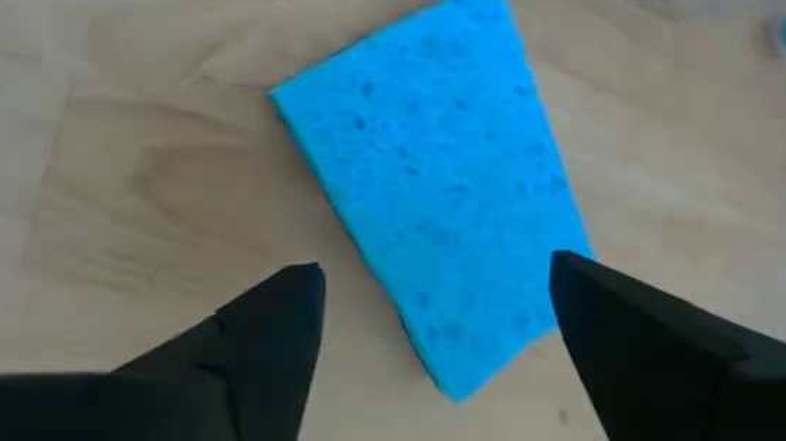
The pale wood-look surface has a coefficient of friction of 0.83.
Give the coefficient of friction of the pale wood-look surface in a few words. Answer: 0.83
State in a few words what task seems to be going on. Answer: Picking up a sponge
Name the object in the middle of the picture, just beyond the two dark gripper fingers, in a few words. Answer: A blue sponge
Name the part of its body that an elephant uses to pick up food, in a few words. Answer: Its trunk
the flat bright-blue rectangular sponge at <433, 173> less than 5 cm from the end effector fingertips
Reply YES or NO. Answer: YES
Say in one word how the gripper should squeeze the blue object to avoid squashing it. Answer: Gently
